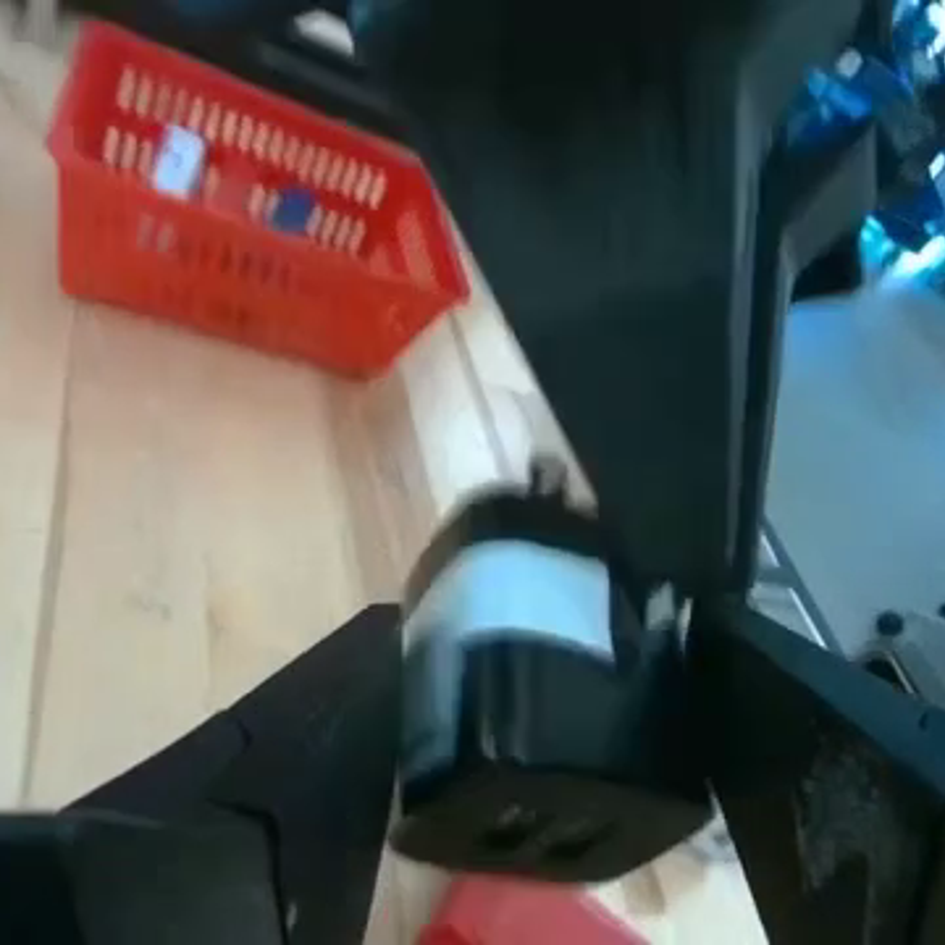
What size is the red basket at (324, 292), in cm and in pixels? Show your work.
True span ~ 15.2 cm
Edges: (48, 145), (467, 285)
Apparent span = sqrt((467 - 48)**2 + (285 - 145)**2) = 442 px
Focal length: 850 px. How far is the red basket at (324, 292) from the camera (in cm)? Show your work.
Depth = focal length * true span / apparent span = 850 * 15.2 / 442 = 29.2 cm
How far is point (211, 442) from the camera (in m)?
0.290
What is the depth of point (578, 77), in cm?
9.4
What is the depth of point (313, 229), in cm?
39.6
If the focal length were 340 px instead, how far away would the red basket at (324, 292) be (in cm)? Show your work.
Depth = focal length * true span / apparent span = 340 * 15.2 / 442 = 11.7 cm
